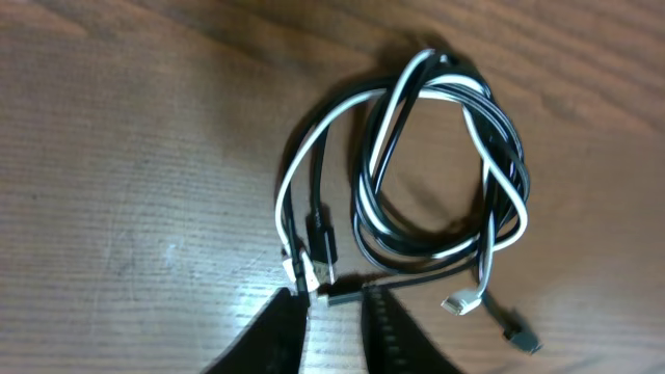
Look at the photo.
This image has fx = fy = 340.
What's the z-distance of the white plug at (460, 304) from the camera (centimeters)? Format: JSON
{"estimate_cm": 22.2}
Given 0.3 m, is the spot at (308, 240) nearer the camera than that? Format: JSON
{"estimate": true}
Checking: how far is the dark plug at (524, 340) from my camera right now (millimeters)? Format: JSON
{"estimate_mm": 235}
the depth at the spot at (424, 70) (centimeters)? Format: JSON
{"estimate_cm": 16.3}
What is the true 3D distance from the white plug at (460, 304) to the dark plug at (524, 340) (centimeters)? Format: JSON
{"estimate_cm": 5.9}
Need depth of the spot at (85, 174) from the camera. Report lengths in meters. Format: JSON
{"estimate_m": 0.155}
